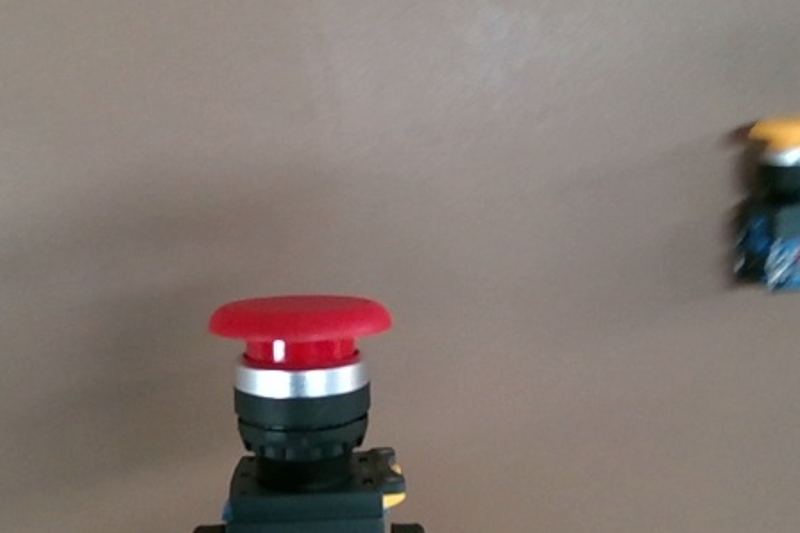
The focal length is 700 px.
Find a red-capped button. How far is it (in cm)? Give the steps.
Location: (303, 331)
Endpoints: (212, 332), (382, 332)
Span in the image = 382 − 212 = 170 px
Physical span ≈ 3.7 cm
Depth = focal length × physical span ÷ span in the image = 700 × 3.7 ÷ 170 = 15.2 cm
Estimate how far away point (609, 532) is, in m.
0.374
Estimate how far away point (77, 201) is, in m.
0.319
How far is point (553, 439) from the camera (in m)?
0.359
